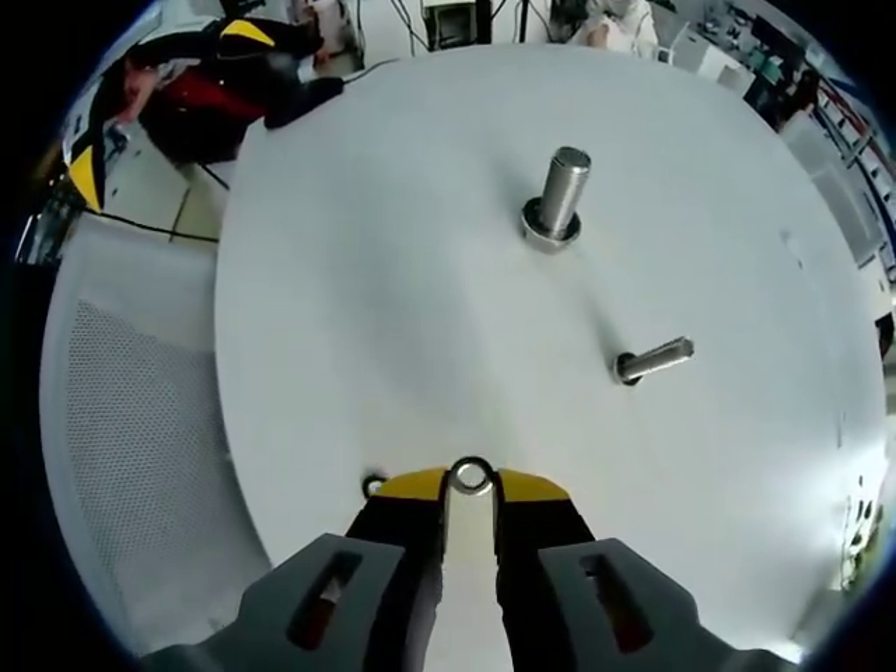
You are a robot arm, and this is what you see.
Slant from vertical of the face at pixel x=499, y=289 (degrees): 90
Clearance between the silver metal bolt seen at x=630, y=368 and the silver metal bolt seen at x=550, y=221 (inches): 3
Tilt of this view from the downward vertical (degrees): 17
